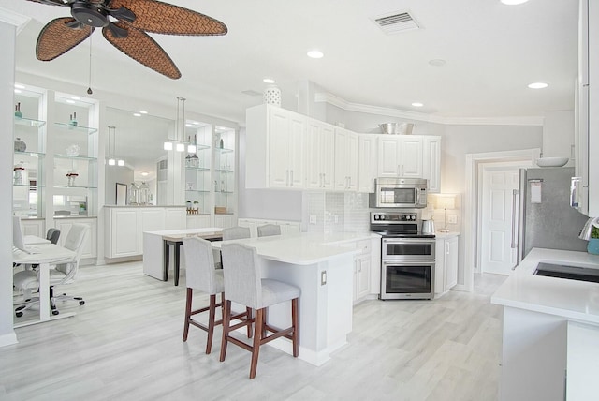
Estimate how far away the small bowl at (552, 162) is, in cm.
371.7
